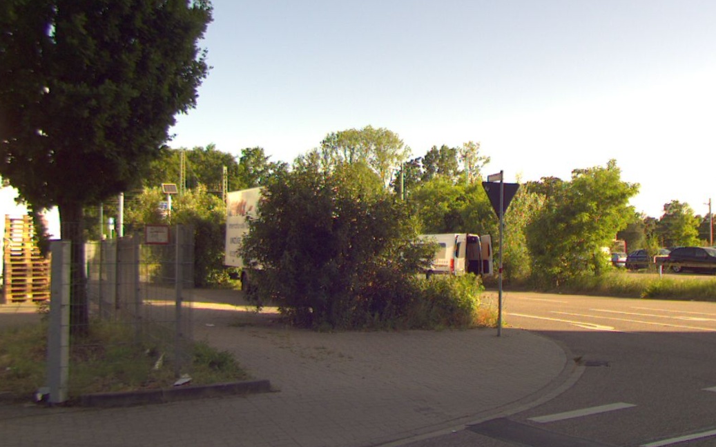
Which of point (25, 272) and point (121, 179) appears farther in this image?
point (25, 272)

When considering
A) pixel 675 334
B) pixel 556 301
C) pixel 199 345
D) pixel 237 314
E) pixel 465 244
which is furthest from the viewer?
pixel 465 244

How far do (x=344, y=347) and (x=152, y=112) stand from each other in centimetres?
443

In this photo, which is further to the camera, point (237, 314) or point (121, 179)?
point (237, 314)

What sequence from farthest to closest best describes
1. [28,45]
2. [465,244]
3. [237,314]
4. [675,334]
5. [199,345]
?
[465,244], [237,314], [675,334], [28,45], [199,345]

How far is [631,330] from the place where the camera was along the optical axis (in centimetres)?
1361

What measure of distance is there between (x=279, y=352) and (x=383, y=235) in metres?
6.42

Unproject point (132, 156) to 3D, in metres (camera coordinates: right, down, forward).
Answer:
(-3.42, -0.98, 10.70)

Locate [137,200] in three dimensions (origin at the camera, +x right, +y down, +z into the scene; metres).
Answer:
(-8.71, -0.87, 27.71)

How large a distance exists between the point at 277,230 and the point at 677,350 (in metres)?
8.32

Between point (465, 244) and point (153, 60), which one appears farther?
point (465, 244)

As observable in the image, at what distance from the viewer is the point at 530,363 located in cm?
982

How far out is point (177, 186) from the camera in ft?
96.5

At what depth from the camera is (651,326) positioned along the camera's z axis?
14364mm

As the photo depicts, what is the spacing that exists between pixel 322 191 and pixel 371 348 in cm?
438

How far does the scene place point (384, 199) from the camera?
1539 centimetres

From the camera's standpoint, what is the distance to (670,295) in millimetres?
23630

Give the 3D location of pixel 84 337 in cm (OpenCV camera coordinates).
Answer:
(-398, 161, 1022)

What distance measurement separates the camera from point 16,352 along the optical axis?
28.9 feet

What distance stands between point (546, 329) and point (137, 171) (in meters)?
8.52

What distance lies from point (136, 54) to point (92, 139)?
51.3 inches

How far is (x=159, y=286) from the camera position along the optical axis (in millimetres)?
8710

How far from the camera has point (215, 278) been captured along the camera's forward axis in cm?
2799
